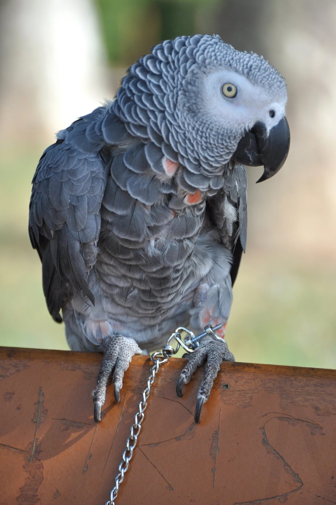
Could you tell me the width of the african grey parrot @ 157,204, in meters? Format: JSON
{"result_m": 0.125}
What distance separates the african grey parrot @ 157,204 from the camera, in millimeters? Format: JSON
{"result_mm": 308}
